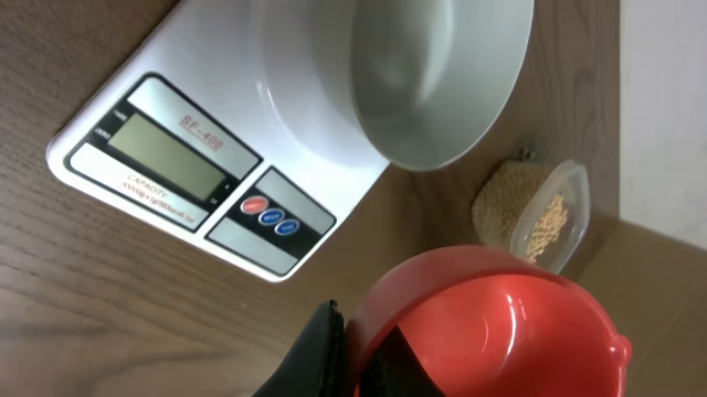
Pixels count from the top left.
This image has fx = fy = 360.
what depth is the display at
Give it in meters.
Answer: 0.158
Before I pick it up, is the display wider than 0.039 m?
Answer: No.
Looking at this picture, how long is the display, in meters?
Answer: 0.050
